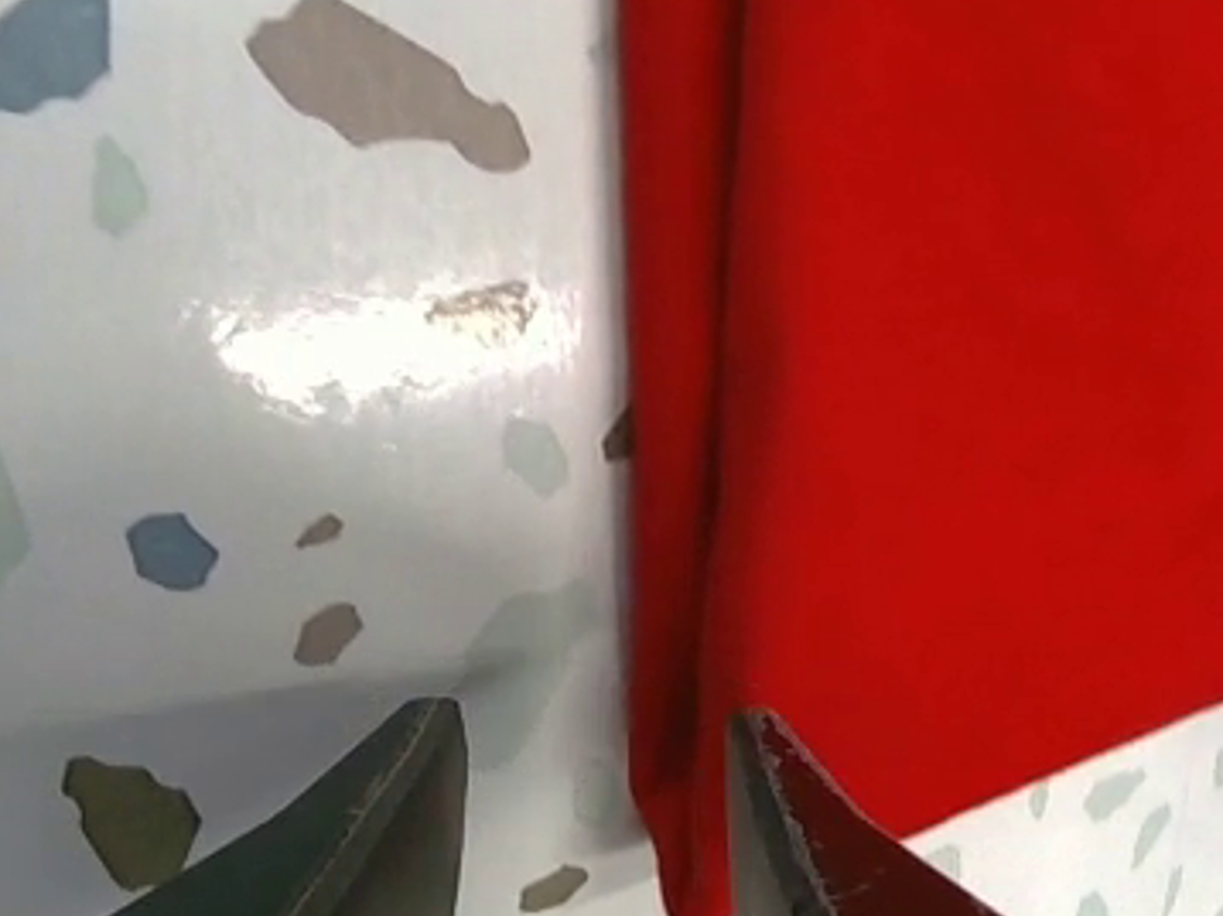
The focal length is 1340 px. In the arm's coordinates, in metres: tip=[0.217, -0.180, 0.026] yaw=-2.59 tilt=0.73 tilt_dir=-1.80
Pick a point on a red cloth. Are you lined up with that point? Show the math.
Red cloth: pixel (1156, 76)
Going straight down, the gripper lands at: (509, 658)
Error right in the image ≈ 0.096 m
Error up in the image ≈ 0.068 m
Image right, in the arm's axes = (cos(yaw), sin(yaw)) = (cos(-2.59), sin(-2.59)) = (-0.852, -0.524)
Image up, in the arm's axes = (-sin(yaw), cos(yaw)) = (0.524, -0.852)
Move = error right × image right + error up × image up = 0.096 × (-0.852, -0.524) + 0.068 × (0.524, -0.852) = (-0.046, -0.108) m
New position = tip + move = (0.217, -0.180) + (-0.046, -0.108) = (0.171, -0.288) m
Distance to move = √((-0.046)² + (-0.108)²) = 0.117 m
Lined up (within 0.02 m)? 0.117 ≥ 0.02, so no
